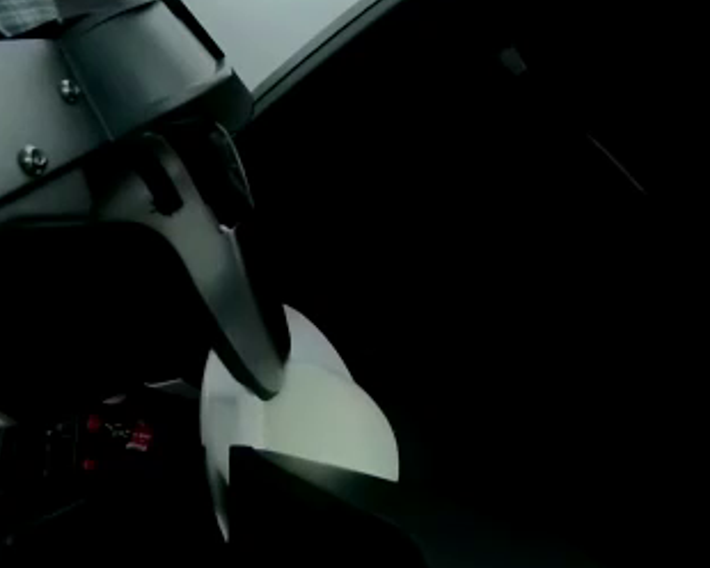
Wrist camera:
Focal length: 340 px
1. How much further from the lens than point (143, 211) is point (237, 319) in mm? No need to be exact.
Roughly 26 millimetres
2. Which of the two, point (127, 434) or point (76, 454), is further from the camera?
Point (127, 434)
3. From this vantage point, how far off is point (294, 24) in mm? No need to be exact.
Roughly 386 millimetres
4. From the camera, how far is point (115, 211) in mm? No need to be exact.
Roughly 76 millimetres
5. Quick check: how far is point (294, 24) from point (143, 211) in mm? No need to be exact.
Roughly 435 millimetres
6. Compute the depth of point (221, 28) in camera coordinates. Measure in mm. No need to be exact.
Roughly 354 millimetres
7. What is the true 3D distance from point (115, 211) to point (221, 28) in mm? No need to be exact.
Roughly 419 millimetres
